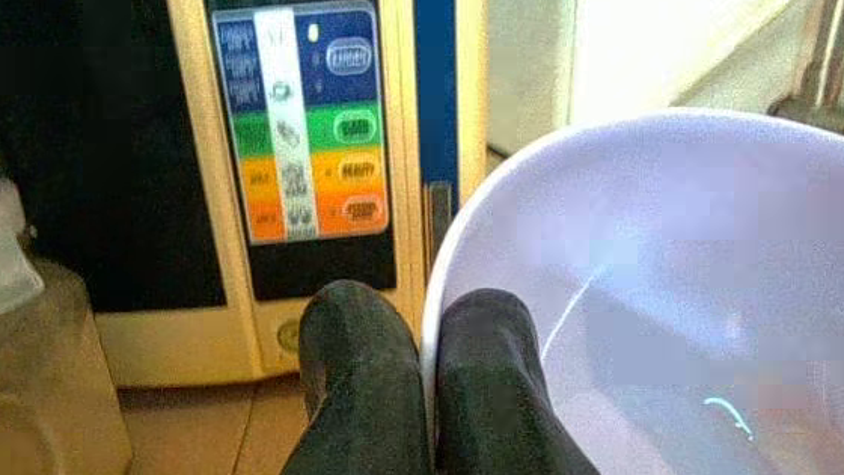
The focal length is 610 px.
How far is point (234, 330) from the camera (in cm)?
31.2
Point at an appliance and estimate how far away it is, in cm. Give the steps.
Location: (210, 115)
Opposite edges: (8, 168), (484, 168)
Size in the image = 484 − 8 = 476 px
Physical size ≈ 22.1 cm
Depth = focal length × physical size ÷ size in the image = 610 × 22.1 ÷ 476 = 28.3 cm
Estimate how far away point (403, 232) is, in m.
0.298
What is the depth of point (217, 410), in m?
0.331
